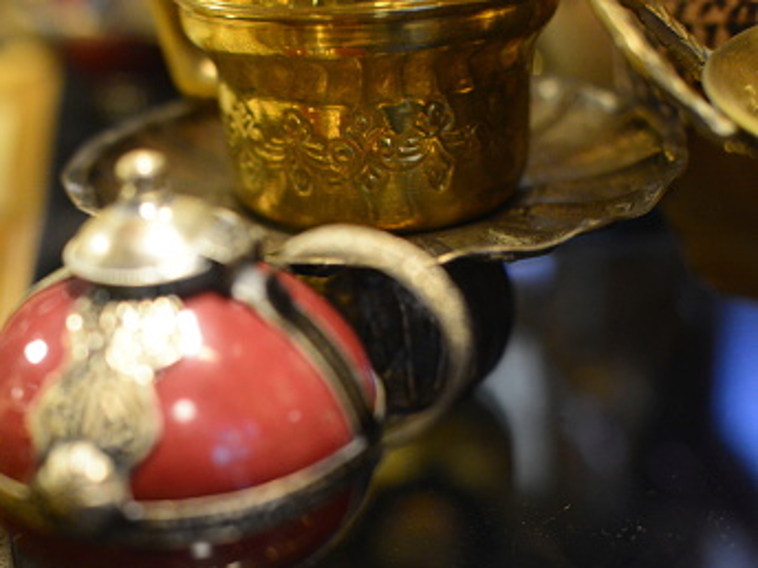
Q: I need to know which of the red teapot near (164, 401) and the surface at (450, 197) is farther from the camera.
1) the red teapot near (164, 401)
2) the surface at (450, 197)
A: 2
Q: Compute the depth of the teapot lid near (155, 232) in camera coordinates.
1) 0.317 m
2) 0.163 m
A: 1
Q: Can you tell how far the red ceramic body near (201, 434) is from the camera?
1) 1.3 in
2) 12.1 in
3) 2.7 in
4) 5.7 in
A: 2
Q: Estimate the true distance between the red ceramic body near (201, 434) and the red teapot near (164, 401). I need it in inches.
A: 0.3 in
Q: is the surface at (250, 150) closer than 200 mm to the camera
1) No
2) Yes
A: 1
